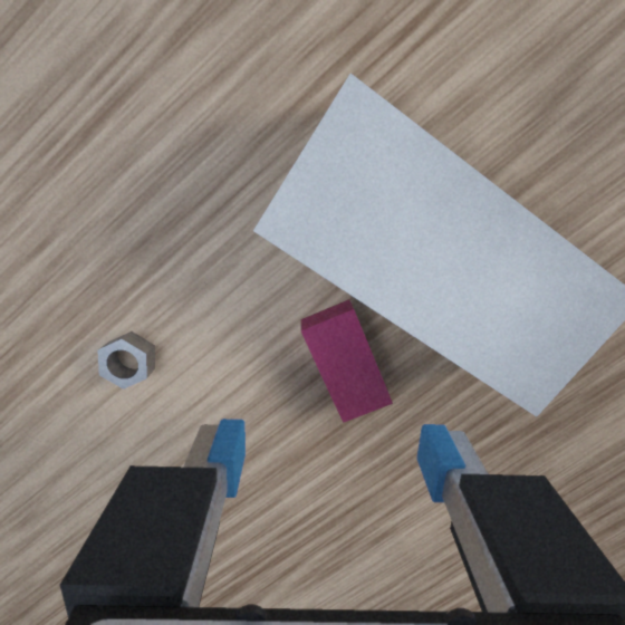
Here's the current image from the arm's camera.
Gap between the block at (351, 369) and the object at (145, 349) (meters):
0.064
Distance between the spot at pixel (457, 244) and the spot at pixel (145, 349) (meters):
0.125
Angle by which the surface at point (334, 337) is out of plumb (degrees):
90
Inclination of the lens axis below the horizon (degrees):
74
